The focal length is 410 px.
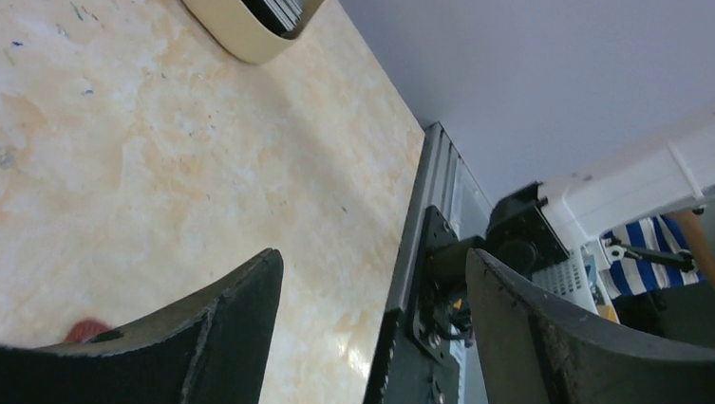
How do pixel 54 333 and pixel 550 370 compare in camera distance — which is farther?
pixel 54 333

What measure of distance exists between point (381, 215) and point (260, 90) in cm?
17.5

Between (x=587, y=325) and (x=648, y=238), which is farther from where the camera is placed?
(x=648, y=238)

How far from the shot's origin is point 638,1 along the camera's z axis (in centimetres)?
52.6

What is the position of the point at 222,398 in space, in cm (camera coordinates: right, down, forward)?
(-3.0, 4.4, 9.2)

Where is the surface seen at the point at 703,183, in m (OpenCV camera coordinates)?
(0.274, -0.015, 0.312)

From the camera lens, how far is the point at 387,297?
15.96 inches

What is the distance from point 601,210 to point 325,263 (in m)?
0.244

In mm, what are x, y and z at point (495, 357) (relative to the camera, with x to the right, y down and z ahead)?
(38, 43, 112)

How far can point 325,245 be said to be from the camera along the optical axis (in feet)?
1.121

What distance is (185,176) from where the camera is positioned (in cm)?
25.7

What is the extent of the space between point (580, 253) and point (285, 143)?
0.285m

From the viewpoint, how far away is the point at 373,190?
17.26 inches

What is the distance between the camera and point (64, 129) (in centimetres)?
20.8

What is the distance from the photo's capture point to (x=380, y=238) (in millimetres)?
416

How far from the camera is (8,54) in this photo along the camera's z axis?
0.201 metres

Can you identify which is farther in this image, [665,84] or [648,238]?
[648,238]

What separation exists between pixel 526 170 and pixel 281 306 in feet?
1.884

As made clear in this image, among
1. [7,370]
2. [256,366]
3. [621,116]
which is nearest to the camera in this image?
[7,370]

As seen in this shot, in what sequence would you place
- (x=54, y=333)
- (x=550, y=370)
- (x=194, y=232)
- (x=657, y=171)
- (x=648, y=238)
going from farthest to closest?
(x=648, y=238) → (x=657, y=171) → (x=194, y=232) → (x=54, y=333) → (x=550, y=370)

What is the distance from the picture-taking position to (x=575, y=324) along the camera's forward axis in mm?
79

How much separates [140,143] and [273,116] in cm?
12.8

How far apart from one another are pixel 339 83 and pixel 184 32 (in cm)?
19.4
